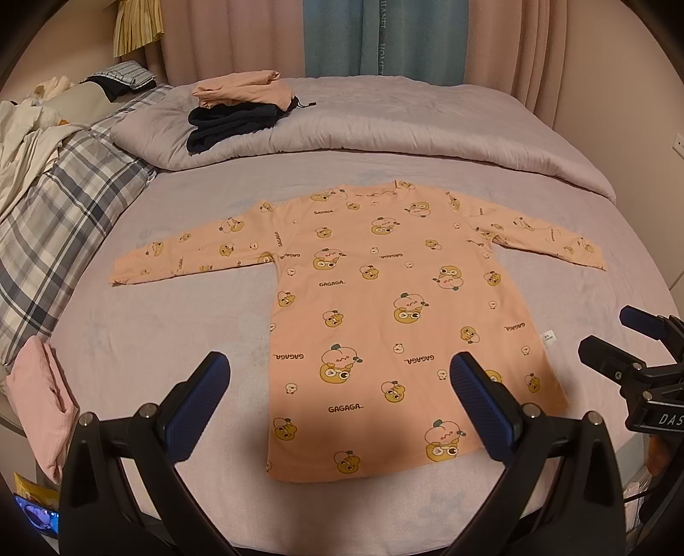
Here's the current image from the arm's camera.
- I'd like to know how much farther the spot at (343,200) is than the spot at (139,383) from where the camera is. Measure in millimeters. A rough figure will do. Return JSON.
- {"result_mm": 209}
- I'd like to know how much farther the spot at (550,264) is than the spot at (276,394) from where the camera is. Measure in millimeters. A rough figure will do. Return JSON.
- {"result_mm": 110}
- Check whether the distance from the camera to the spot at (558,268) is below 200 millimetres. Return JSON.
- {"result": false}
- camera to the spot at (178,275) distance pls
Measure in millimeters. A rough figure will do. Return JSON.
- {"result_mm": 344}
